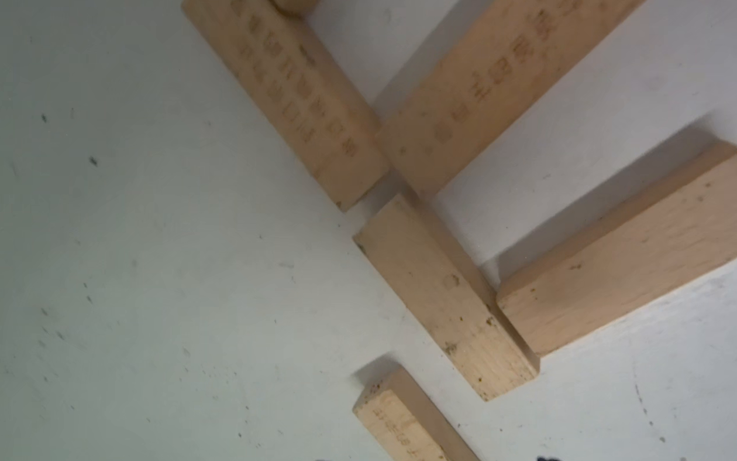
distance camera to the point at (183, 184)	17.8 cm
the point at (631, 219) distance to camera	9.7 cm
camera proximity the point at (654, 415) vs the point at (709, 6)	The point at (709, 6)
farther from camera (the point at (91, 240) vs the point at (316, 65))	The point at (91, 240)
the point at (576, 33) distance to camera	9.1 cm
